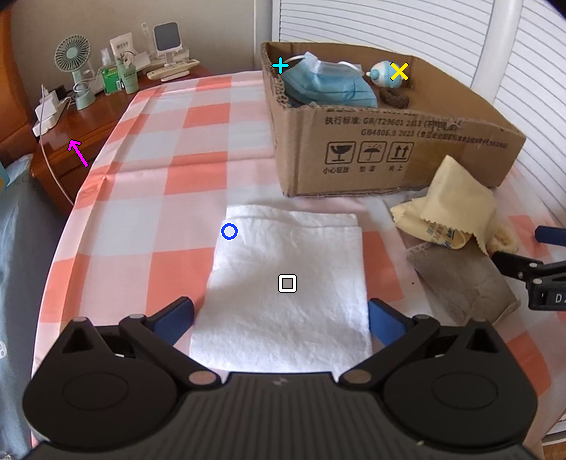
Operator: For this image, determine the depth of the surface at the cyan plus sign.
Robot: Approx. 11.6 inches
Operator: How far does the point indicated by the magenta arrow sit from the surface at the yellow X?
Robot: Approx. 23.9 inches
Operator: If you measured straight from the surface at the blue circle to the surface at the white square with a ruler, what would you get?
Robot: Approx. 2.1 inches
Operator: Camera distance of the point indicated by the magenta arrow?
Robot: Approx. 15.1 inches
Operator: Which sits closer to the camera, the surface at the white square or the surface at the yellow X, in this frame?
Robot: The surface at the white square
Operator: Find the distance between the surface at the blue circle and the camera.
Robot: Approx. 6.8 inches
